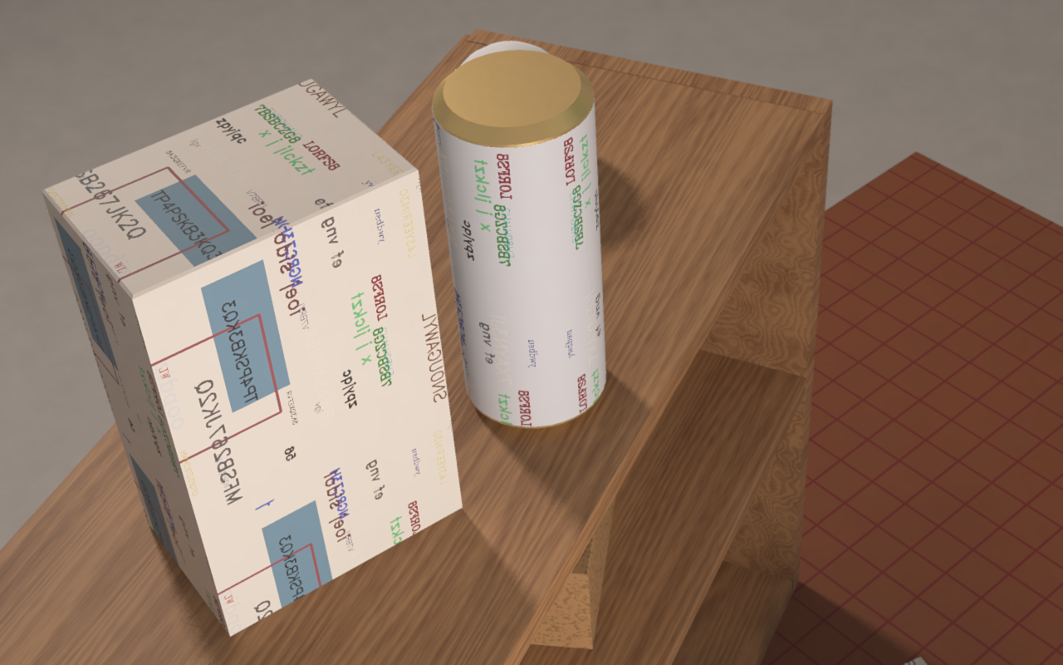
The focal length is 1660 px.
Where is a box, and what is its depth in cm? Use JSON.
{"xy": [266, 344], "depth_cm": 48.6}
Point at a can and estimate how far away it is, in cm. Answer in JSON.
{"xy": [524, 234], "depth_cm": 54.5}
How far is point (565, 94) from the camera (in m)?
0.533
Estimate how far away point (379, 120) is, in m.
2.599
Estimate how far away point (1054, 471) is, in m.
1.032
